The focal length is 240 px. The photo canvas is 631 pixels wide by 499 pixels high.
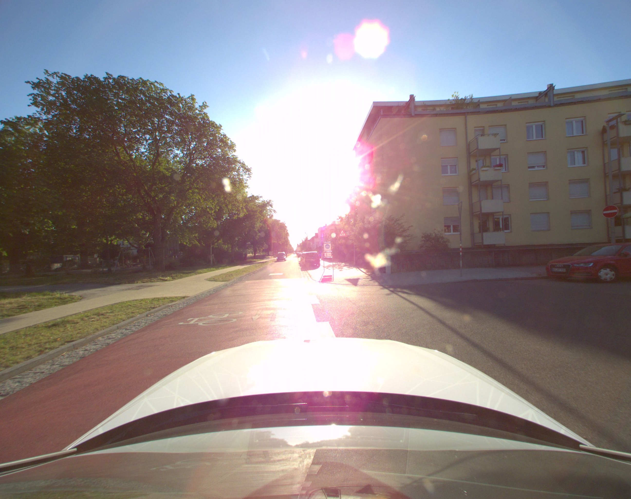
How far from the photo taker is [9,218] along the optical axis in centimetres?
761

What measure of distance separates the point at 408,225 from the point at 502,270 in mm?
9986

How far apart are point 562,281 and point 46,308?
18.4 metres

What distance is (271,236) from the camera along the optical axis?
53.8 m

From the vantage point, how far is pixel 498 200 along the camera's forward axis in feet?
66.7

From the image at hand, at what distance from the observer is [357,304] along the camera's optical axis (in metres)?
6.61

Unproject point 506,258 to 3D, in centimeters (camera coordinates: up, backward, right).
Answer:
(-62, -1400, 1106)

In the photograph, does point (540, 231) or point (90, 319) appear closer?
point (90, 319)

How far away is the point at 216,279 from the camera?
588 inches

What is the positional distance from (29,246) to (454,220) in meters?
47.9

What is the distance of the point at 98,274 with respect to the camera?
60.9ft

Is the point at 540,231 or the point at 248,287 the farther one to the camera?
the point at 540,231

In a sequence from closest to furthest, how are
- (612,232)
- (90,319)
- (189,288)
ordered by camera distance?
1. (90,319)
2. (189,288)
3. (612,232)

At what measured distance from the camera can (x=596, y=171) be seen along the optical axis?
20772mm

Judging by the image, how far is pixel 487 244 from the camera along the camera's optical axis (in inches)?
856

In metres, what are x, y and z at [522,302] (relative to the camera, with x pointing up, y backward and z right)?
(-1.35, -5.99, 5.15)

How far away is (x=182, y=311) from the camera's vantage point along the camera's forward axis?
6774mm

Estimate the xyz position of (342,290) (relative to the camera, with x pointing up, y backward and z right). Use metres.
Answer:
(-1.62, -9.17, 0.89)

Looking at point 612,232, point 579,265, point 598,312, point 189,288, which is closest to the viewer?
point 598,312

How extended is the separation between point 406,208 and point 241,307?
1901 centimetres

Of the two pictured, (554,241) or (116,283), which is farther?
(554,241)

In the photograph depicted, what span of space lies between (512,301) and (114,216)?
21.8 metres

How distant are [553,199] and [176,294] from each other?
30.0 m
